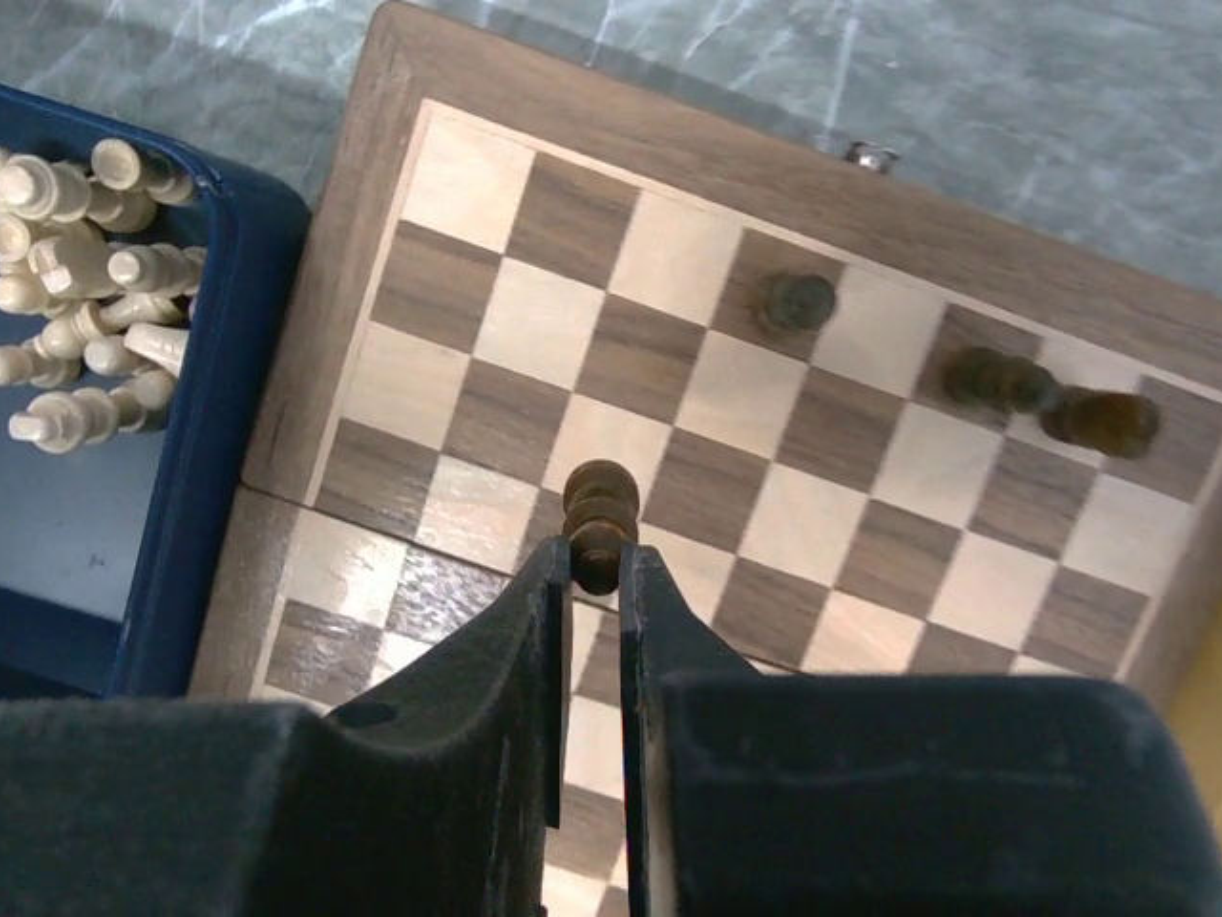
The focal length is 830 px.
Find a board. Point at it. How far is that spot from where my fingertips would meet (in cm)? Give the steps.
Where the fingertips would meet: at (603, 559), depth ≈ 14.9 cm
Board: at (562, 220), depth ≈ 23.2 cm
Ahead = object depth - fingertip depth = 23.2 - 14.9 = 8.3 cm
Right of the fingertips ≈ -1.5 cm
Down from the fingertips ≈ -8.4 cm
Distance = √(ahead² + right² + down²) = √(8.3² + (-1.5)² + (-8.4)²) = 11.9 cm
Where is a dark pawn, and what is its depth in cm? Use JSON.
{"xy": [797, 304], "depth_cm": 18.9}
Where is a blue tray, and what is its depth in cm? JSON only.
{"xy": [16, 562], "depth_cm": 27.4}
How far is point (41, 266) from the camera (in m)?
0.220
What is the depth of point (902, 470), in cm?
24.3
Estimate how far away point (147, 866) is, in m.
0.031
